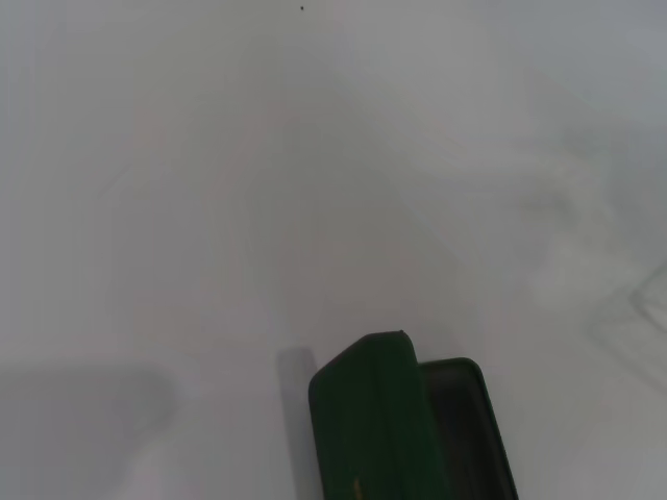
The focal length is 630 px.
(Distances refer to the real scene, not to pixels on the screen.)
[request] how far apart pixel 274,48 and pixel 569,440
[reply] 10.1 inches
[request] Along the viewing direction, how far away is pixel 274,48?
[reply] 14.3 inches
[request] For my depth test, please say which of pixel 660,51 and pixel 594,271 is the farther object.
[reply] Pixel 660,51
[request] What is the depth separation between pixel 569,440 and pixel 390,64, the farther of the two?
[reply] 3.1 inches
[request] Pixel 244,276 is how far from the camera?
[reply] 11.9 inches
